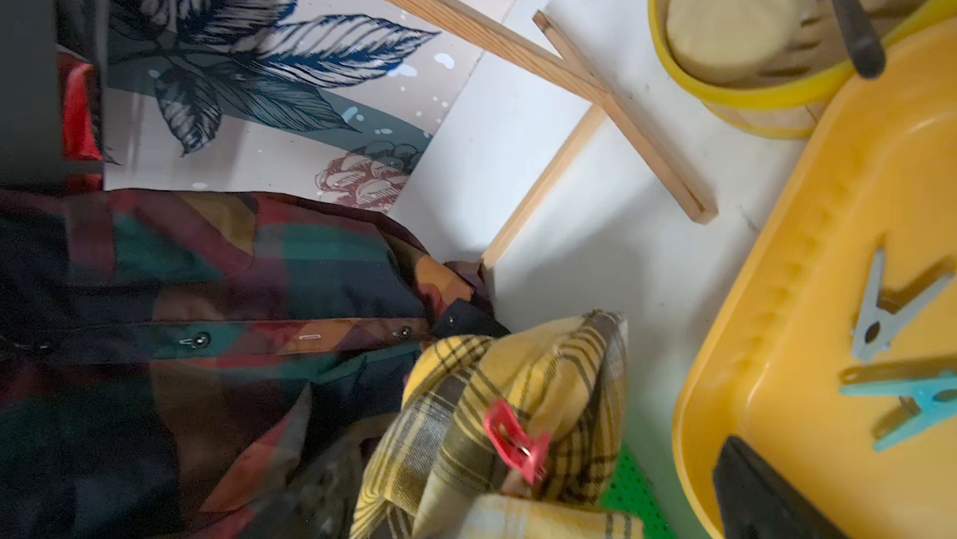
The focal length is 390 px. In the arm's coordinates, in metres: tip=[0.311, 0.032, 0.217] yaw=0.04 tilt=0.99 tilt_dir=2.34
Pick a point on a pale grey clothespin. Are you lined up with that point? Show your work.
Pale grey clothespin: pixel (886, 331)
Spot straight below the gripper: (779, 379)
Offset right in the picture ≈ 0.053 m
Offset up in the picture ≈ 0.028 m
Picture right, in the arm's axes = (cos(yaw), sin(yaw)) = (cos(0.04), sin(0.04)) = (0.999, 0.040)
Picture up, in the arm's axes = (-sin(yaw), cos(yaw)) = (-0.040, 0.999)
Move = offset right · picture right + offset up · picture up = 0.053 · (0.999, 0.040) + 0.028 · (-0.040, 0.999) = (0.052, 0.030) m
Goal = tip + move = (0.311, 0.032) + (0.052, 0.030) = (0.363, 0.062) m
Distance to move = √(0.052² + 0.030²) = 0.060 m
Lined up (within 0.02 m)? 0.060 ≥ 0.02, so no
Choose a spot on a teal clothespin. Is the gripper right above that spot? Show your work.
Teal clothespin: pixel (921, 398)
Spot straight below the gripper: (779, 379)
Offset right in the picture ≈ 0.062 m
Offset up in the picture ≈ -0.001 m
Picture right, in the arm's axes = (cos(yaw), sin(yaw)) = (cos(0.04), sin(0.04)) = (0.999, 0.040)
Picture up, in the arm's axes = (-sin(yaw), cos(yaw)) = (-0.040, 0.999)
Move = offset right · picture right + offset up · picture up = 0.062 · (0.999, 0.040) + (-0.001) · (-0.040, 0.999) = (0.062, 0.001) m
Goal = tip + move = (0.311, 0.032) + (0.062, 0.001) = (0.373, 0.033) m
Distance to move = √(0.062² + 0.001²) = 0.062 m
Lined up (within 0.02 m)? 0.062 ≥ 0.02, so no
